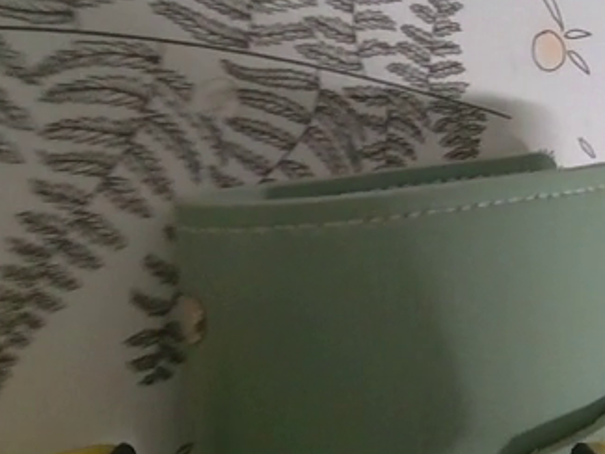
Question: Depth estimate for the spot at pixel (x=26, y=400), please.
Answer: 99 millimetres

Question: Depth reading at the card holder @ (x=389, y=378)?
Answer: 100 millimetres

Question: How far off is the spot at pixel (x=503, y=453) from whoever took this picture?
Answer: 111 millimetres

Question: what depth is the spot at pixel (x=341, y=21) at
Answer: 115 millimetres

Question: What's the length of the vector from the card holder @ (x=389, y=378) to the spot at pixel (x=341, y=21)?
Answer: 56 millimetres

Question: How far from the camera would you say the spot at pixel (x=533, y=413) is?
Answer: 113 millimetres

